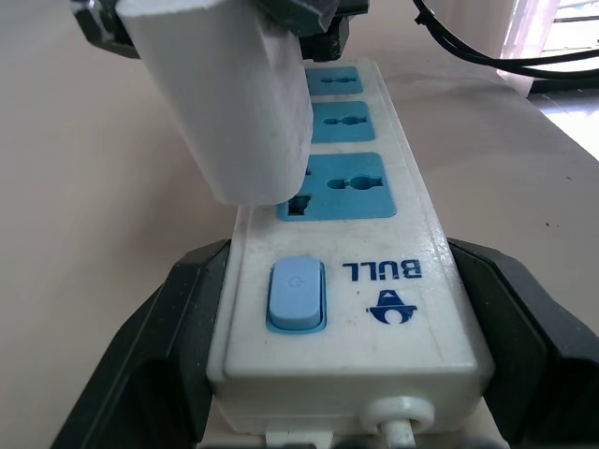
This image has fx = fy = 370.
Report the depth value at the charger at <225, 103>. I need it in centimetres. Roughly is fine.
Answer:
I'd say 7 cm.
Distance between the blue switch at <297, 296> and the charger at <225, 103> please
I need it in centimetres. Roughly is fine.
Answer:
Around 4 cm.
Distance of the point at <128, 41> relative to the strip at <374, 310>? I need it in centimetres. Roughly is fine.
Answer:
About 7 cm, straight-line.
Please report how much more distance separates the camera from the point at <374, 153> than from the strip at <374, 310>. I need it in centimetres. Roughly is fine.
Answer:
5 cm farther.
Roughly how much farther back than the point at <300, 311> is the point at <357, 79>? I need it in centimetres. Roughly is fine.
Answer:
Roughly 10 cm.
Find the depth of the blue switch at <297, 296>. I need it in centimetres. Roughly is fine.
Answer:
8 cm, roughly.
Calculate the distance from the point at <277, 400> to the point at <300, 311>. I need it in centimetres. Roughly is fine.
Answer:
Estimated: 2 cm.
